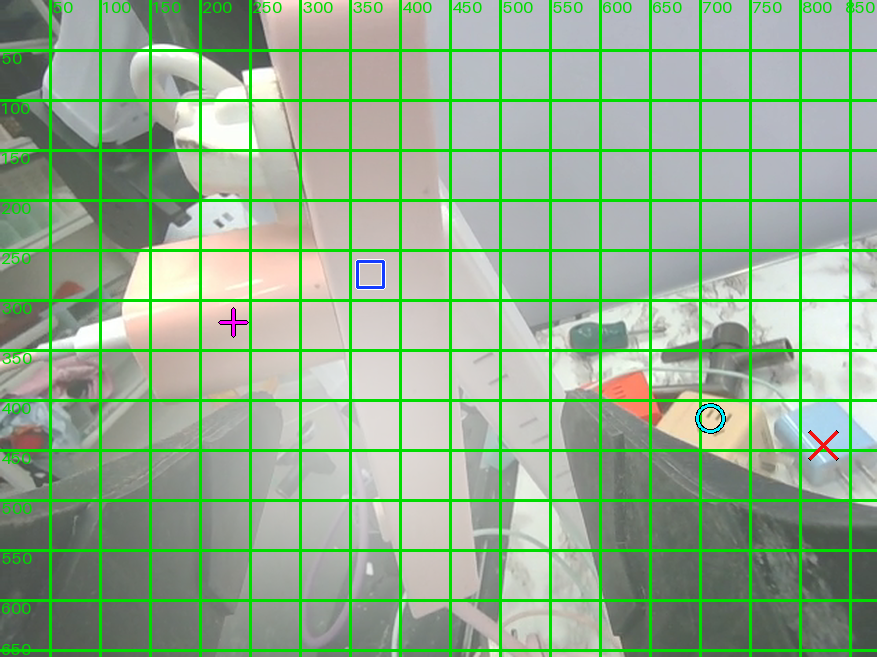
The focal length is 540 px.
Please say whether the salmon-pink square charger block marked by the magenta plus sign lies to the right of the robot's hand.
No.
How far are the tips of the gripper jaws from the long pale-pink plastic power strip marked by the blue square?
About 4.6 centimeters.
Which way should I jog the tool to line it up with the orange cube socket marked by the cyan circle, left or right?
Right.
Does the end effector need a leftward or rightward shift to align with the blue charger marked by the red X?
Right.
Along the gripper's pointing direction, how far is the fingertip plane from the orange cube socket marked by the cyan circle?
About 10.6 centimeters.
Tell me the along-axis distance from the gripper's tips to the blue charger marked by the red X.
About 8.1 centimeters.
